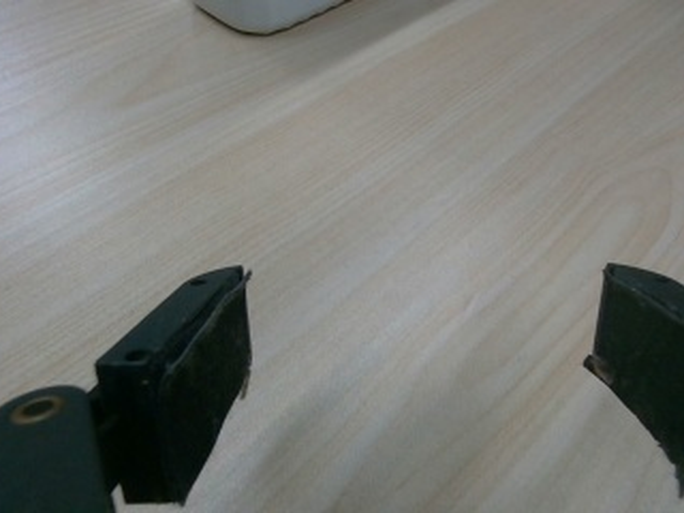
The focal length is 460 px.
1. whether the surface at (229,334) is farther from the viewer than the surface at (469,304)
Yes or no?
no
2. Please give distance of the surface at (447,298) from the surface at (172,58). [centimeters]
17.2
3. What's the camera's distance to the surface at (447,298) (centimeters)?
14.3
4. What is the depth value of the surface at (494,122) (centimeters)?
19.3
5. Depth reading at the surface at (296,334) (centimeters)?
13.8
